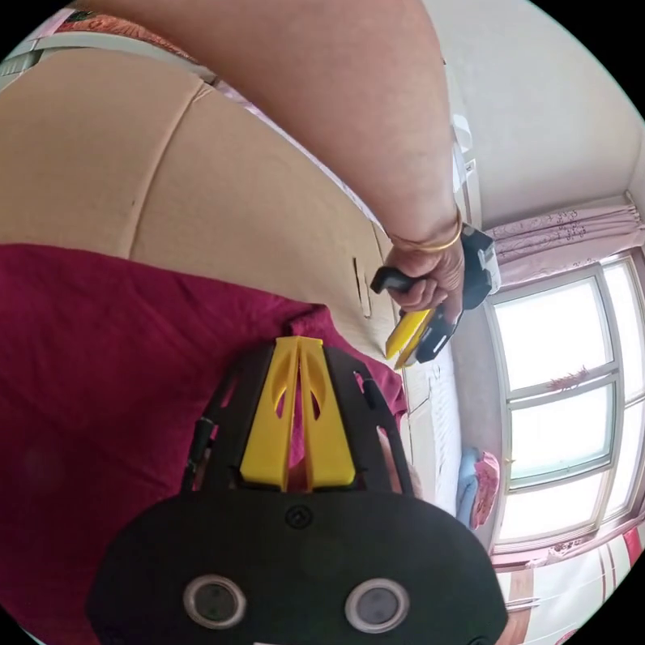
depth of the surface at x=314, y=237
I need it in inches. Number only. 17.4
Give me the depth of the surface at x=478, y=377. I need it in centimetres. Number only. 252.0
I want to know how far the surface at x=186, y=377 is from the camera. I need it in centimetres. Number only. 17.3
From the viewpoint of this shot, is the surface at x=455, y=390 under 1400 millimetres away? No
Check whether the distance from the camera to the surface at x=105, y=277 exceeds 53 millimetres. Yes
